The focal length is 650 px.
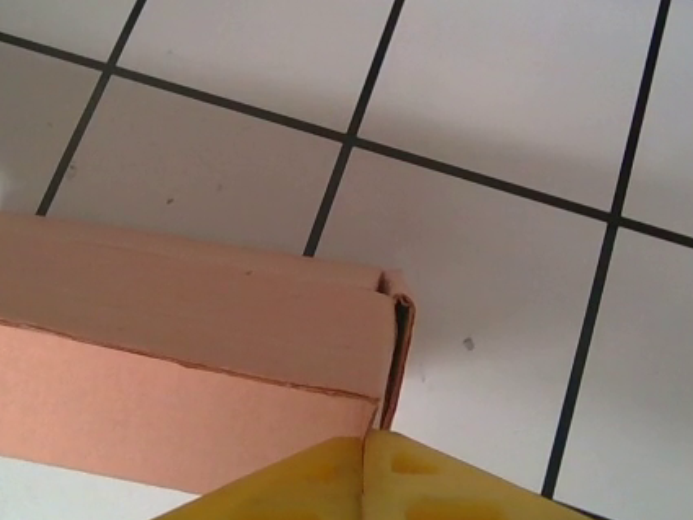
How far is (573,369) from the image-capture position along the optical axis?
0.219m

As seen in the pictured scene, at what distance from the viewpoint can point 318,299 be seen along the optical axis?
0.359 feet

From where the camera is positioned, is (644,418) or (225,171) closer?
(644,418)

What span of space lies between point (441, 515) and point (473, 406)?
15.1 centimetres

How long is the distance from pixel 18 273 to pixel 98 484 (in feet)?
0.435

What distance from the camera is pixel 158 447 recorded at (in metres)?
0.102

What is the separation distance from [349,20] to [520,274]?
0.390ft

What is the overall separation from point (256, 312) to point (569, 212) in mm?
160

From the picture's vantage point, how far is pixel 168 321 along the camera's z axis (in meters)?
0.099

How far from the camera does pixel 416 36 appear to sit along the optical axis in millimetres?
248

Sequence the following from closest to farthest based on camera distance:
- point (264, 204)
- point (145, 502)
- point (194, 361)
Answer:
point (194, 361) < point (145, 502) < point (264, 204)

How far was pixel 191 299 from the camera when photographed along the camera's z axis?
10.5cm

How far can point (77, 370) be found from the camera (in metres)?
0.096

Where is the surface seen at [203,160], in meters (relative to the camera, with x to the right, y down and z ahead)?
(-0.054, -0.037, 0.240)

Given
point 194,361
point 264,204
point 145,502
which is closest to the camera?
point 194,361

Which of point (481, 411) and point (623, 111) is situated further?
point (623, 111)

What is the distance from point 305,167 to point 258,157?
18 mm

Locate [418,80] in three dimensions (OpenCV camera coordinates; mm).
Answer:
(27, -69, 244)

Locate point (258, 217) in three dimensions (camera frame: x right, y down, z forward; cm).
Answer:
(-3.2, -1.6, 23.4)

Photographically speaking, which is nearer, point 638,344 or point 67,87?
point 638,344

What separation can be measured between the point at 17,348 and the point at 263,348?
0.121ft

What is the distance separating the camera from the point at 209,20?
0.830 ft

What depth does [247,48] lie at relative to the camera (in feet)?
0.819
